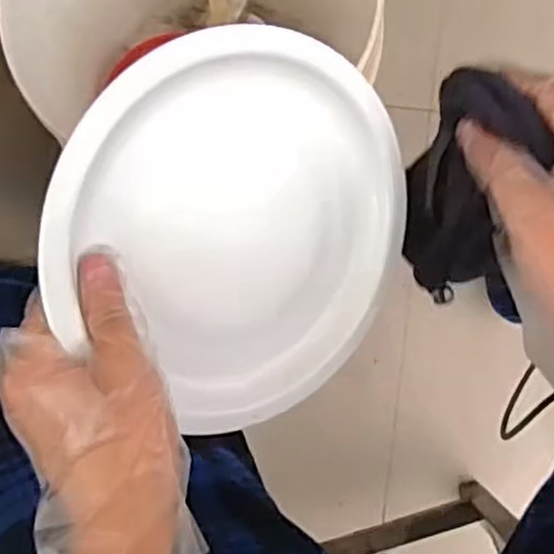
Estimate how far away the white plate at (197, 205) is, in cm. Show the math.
Edge pixels: (220, 26), (220, 433)
Real size ≈ 17.9 cm
Size in the image = 433 - 26 = 407 px
Focal length ≈ 710 px
Distance = focal length * real size / size in the image = 710 * 17.9 / 407 = 31.2 cm
